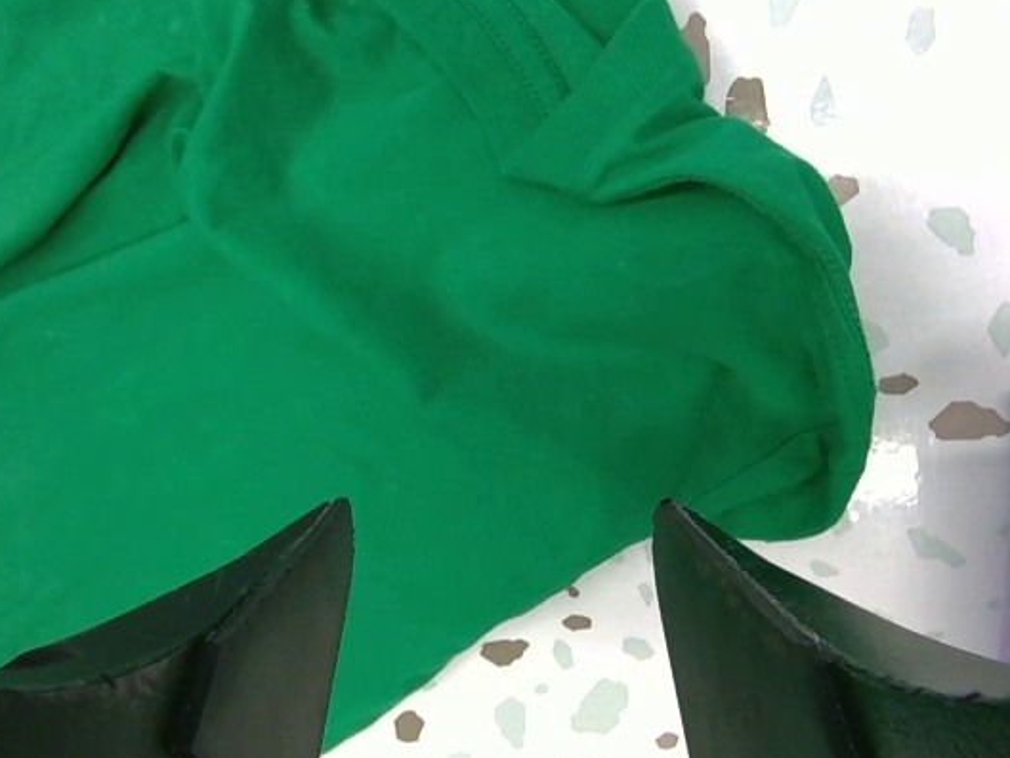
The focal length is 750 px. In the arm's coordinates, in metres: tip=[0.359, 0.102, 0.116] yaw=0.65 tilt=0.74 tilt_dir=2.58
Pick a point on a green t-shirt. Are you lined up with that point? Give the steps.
Green t-shirt: at (256, 241)
Spot straight below the gripper: (597, 430)
Error right in the image: about -0.110 m
Error up in the image: about 0.060 m
Image right, in the arm's axes = (cos(yaw), sin(yaw)) = (cos(0.65), sin(0.65)) = (0.796, 0.605)
Image up, in the arm's axes = (-sin(yaw), cos(yaw)) = (-0.605, 0.796)
Move = error right * image right + error up * image up = -0.110 * (0.796, 0.605) + 0.060 * (-0.605, 0.796) = (-0.124, -0.019) m
Target = tip + move = (0.359, 0.102) + (-0.124, -0.019) = (0.235, 0.083) m
Length of the move = sqrt((-0.124)^2 + (-0.019)^2) = 0.125 m
Lined up (within 0.02 m)? 0.125 >= 0.02, so no
